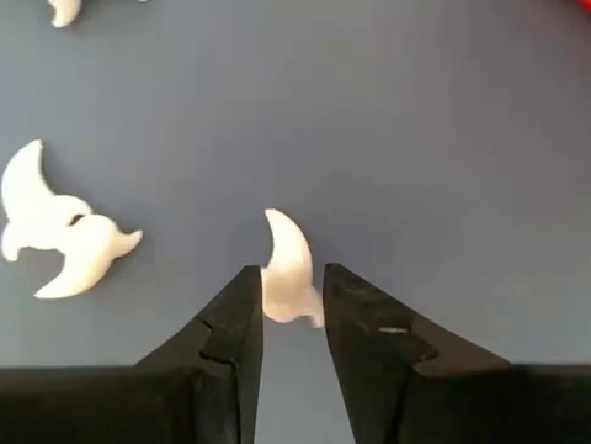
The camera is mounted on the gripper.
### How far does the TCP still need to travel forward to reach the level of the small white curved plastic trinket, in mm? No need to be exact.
13 millimetres

